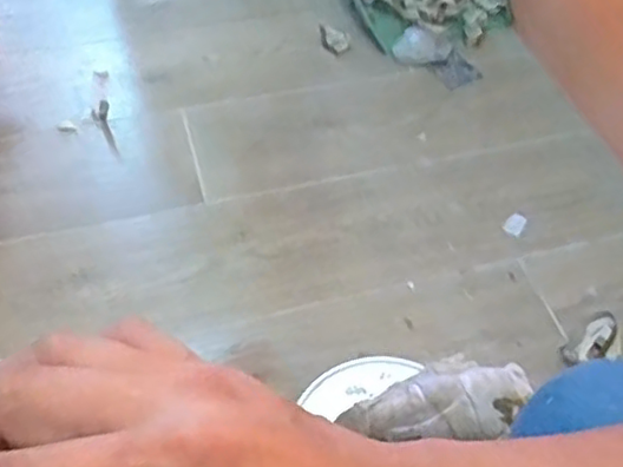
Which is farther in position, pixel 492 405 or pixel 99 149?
pixel 99 149

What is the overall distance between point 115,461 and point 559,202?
0.973m

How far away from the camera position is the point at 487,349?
94.6 centimetres

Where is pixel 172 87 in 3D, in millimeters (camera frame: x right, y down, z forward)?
(-223, -235, 1212)

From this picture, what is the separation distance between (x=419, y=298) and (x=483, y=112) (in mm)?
354

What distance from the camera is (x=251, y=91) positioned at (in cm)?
121.2

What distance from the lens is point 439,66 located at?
1.260 metres

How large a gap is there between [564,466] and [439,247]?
786mm

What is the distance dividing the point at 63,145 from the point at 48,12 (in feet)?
1.089

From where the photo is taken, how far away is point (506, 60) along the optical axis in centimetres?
124.3

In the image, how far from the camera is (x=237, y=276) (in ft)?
3.262

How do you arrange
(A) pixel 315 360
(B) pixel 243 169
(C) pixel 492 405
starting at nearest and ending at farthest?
(C) pixel 492 405
(A) pixel 315 360
(B) pixel 243 169

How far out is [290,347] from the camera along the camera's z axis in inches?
37.44

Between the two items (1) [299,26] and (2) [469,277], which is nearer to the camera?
(2) [469,277]

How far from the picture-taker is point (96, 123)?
1.161 meters

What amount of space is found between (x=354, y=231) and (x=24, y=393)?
2.767 ft

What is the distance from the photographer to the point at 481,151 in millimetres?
1136

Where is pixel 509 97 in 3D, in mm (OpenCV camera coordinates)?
(316, -218, 1198)

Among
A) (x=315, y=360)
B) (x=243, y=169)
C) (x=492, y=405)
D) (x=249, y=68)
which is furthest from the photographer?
(x=249, y=68)

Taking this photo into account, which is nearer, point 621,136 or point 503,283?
point 503,283

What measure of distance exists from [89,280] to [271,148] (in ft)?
1.115

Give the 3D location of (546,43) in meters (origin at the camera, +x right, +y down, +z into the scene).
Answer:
(0.414, -0.335, 1.311)

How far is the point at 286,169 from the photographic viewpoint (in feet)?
3.643
